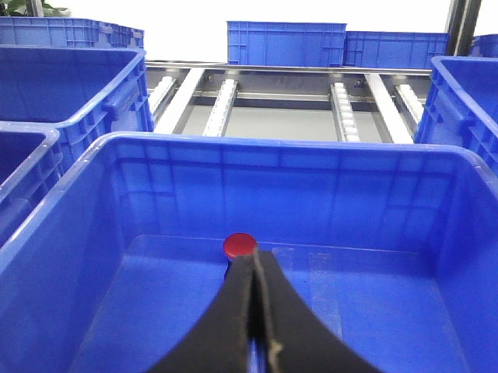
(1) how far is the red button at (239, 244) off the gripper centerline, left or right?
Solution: left by 0.5 in
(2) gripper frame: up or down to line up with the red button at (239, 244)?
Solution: down
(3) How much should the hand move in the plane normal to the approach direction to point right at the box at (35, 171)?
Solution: left by 9.0 in; down by 2.6 in
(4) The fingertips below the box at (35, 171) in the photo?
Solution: yes
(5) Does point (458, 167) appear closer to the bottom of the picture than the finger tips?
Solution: no
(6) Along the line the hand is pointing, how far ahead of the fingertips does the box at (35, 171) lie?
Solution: about 11.3 in
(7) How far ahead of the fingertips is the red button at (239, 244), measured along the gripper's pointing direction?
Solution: about 11.0 in
